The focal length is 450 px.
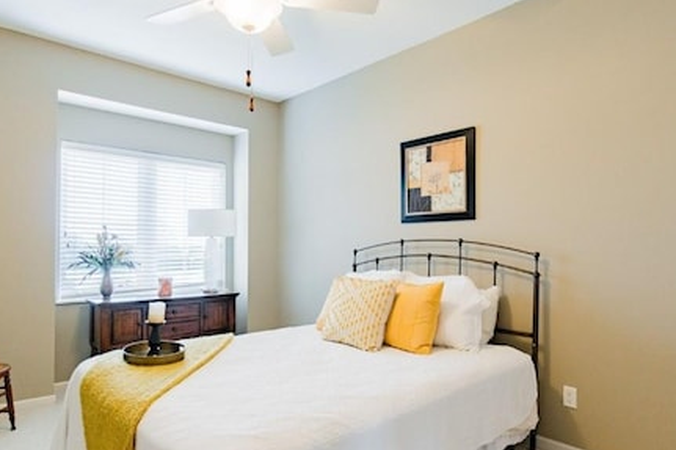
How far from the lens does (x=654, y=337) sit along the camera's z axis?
2.33m

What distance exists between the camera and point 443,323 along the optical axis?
2619 millimetres

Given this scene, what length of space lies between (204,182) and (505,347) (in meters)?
3.55

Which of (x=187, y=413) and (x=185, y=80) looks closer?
(x=187, y=413)

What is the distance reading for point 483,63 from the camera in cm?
315

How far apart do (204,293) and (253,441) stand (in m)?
3.21

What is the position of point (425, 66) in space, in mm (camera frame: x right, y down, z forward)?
(674, -1207, 3503)

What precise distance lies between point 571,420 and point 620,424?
0.26m

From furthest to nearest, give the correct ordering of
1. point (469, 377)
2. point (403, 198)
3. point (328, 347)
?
point (403, 198) > point (328, 347) > point (469, 377)

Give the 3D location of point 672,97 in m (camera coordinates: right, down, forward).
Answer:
(1.72, -0.65, 2.34)

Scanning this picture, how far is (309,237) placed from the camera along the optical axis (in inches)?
178

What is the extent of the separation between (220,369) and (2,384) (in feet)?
7.41

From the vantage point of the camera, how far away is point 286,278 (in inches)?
189

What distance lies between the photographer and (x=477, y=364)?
2262 mm

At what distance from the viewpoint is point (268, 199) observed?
16.2 feet

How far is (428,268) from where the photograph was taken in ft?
11.2

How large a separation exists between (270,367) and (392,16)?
2.42 meters

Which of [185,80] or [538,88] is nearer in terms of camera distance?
[538,88]

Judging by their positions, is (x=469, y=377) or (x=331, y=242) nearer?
(x=469, y=377)

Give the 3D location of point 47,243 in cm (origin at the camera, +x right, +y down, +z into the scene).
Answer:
(-228, 16, 351)

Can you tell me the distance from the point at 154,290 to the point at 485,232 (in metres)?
3.24

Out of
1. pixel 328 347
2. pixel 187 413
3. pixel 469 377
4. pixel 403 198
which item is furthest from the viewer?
pixel 403 198

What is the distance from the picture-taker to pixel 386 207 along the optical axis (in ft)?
12.4
